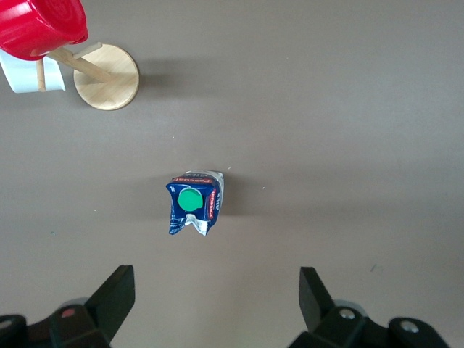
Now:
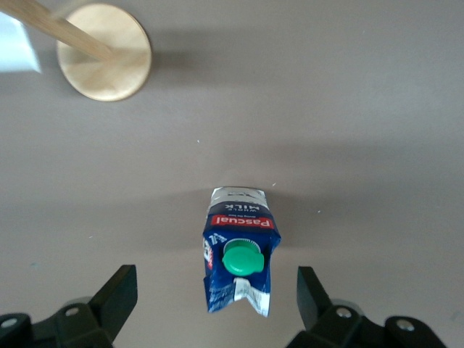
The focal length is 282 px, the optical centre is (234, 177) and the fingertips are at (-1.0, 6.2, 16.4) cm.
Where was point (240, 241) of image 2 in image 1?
[188, 189]
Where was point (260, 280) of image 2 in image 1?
[201, 214]
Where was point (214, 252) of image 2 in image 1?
[172, 197]
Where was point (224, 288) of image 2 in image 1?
[179, 220]
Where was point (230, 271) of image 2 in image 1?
[182, 207]
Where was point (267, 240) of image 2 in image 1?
[205, 189]
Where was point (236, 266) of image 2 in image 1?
[186, 204]
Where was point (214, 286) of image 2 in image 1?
[173, 217]
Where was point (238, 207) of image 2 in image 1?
[193, 175]
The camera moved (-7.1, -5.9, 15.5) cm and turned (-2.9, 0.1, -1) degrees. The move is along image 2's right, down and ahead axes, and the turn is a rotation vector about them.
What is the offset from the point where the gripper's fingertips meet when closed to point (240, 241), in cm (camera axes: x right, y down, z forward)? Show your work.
Same point in image 1: (188, 189)
Lens distortion: small
With the camera's turn undone = (188, 189) rotated by (2.9, -0.1, 1) degrees = (187, 174)
Shift in y = 174 - 241 = -67 px
Pixels from centre = 174 - 177 = -3 px
Depth = (focal length * move down - pixels from centre * move ahead) / shift = (282 * (-5.9) - (-3) * 15.5) / (-67) = (-1663.8 - (-46.5)) / (-67) = -1617.3 / (-67) = 24.1 cm
Right of the camera = (x - centre x) * depth / focal length = (240 - 234) * 24.1 / 282 = 0.5 cm
Down from the camera = (y - centre y) * depth / focal length = (241 - 177) * 24.1 / 282 = 5.5 cm
From the fingertips = (right, down, depth) - fingertips = (0.5, 5.5, 24.1) - (-1.0, 6.2, 16.4) = (1.5, -0.7, 7.7) cm
Between the fingers? no
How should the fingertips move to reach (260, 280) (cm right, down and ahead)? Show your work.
Same point in image 1: (201, 214)
Lens distortion: small
With the camera's turn undone = (201, 214) rotated by (2.9, -0.1, 1) degrees = (200, 199)
Shift in y = 199 - 280 = -81 px
Pixels from centre = 199 - 177 = 22 px
Depth = (focal length * move down - pixels from centre * move ahead) / shift = (282 * (-5.9) - 22 * 15.5) / (-81) = (-1663.8 - 341) / (-81) = -2004.8 / (-81) = 24.8 cm
Right of the camera = (x - centre x) * depth / focal length = (260 - 234) * 24.8 / 282 = 2.3 cm
Down from the camera = (y - centre y) * depth / focal length = (280 - 177) * 24.8 / 282 = 9.1 cm
From the fingertips = (right, down, depth) - fingertips = (2.3, 9.1, 24.8) - (-1.0, 6.2, 16.4) = (3.3, 2.9, 8.4) cm
Between the fingers? no
